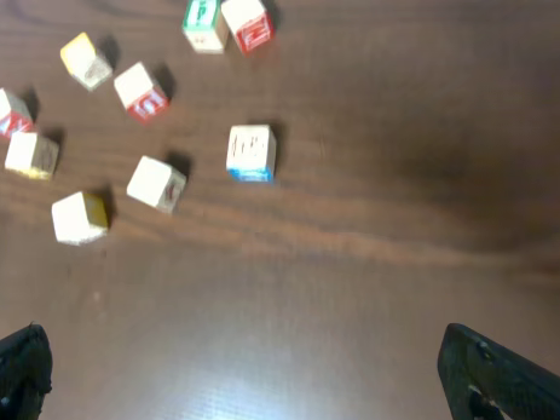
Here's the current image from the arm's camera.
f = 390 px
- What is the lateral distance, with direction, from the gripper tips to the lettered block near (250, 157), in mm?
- 8 mm right
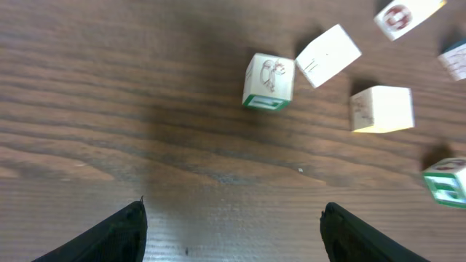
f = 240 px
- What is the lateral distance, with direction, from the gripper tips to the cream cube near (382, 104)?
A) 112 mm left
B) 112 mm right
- B
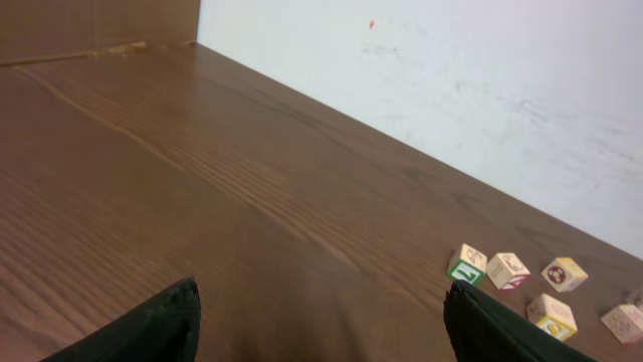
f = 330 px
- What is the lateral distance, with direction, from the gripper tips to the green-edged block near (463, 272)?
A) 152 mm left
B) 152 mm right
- B
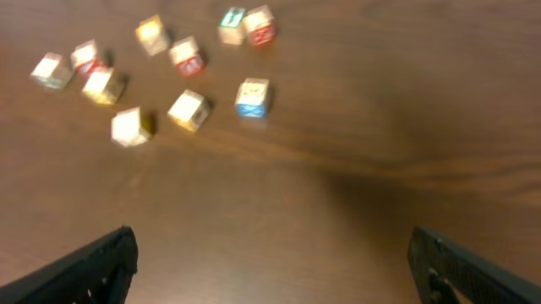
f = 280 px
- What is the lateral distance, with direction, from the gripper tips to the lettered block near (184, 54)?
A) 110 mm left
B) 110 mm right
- A
